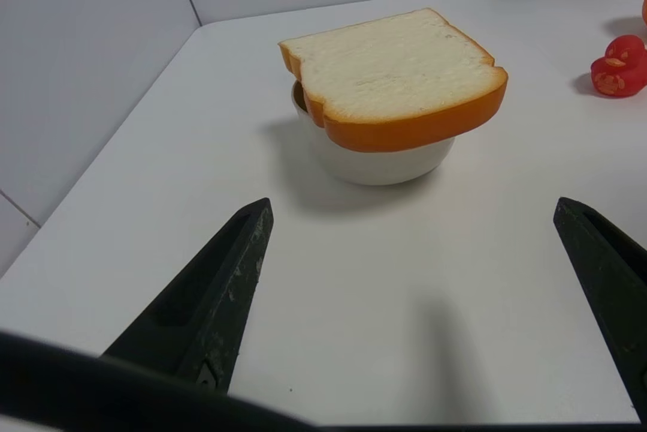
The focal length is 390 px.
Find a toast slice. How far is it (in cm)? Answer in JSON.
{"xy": [399, 78], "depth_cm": 20.1}
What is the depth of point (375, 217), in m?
0.244
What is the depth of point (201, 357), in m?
0.070
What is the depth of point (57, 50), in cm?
30.4
